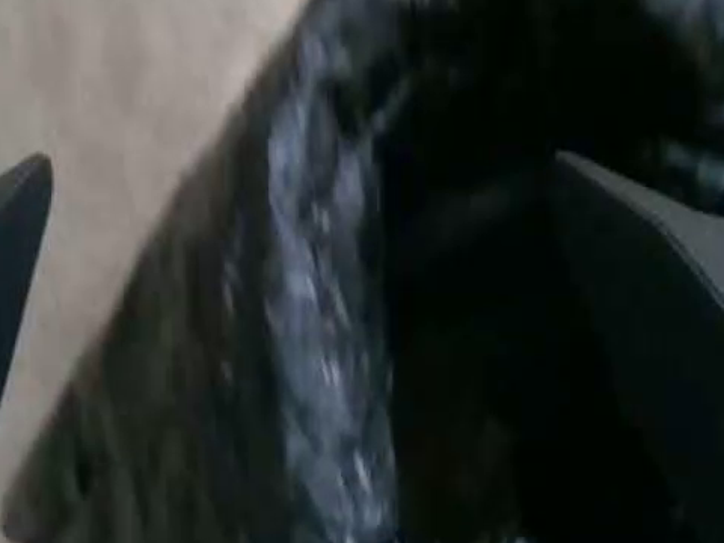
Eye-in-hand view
Q1. Need depth of the point at column 153, row 127 from the camera.
A1. Around 463 millimeters.

Q2. distance from camera to the point at column 41, row 64?
A2. The camera is 445 millimeters from the point at column 41, row 64.

Q3. How far does the point at column 59, row 353 sit from the point at column 174, row 127?
A3. They're about 143 millimeters apart.

Q4. Is it the case that the point at column 23, row 414 is closer to the camera than the point at column 174, row 127?
A4. Yep.

Q5. Which is nearer to us in this shot, the point at column 116, row 254 or the point at column 208, row 6?
A5. The point at column 116, row 254 is nearer.

Q6. Tell me the distance between the camera and the point at column 59, row 353.
A6. About 381 millimeters from the camera.

